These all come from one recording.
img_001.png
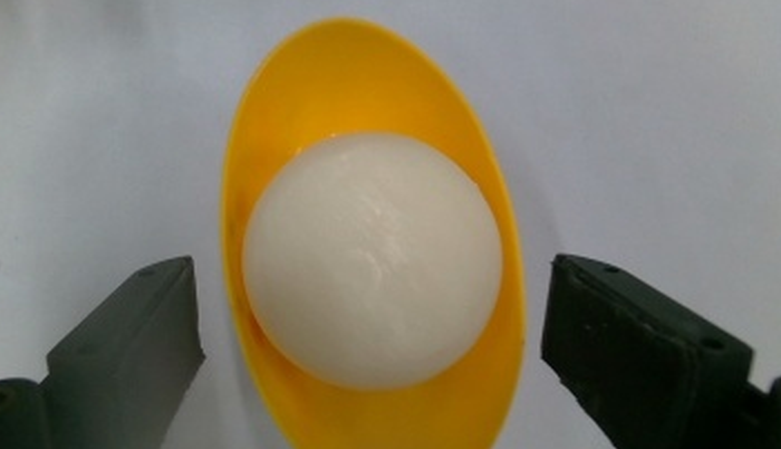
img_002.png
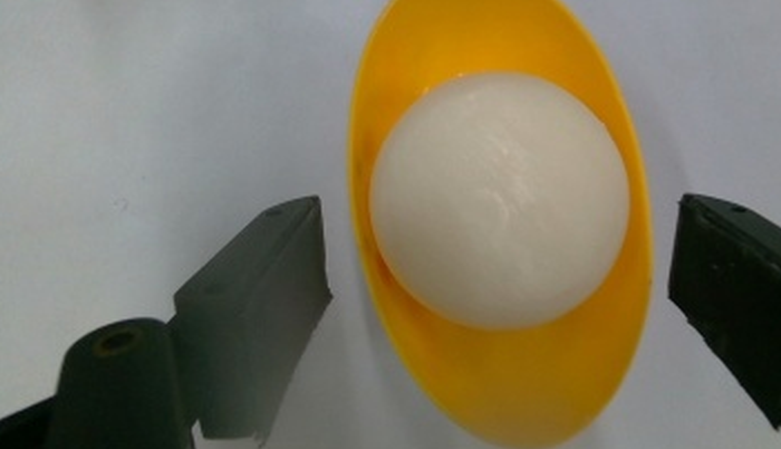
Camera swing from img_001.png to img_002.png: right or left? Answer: left
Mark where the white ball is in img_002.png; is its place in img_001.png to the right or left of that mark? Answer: left
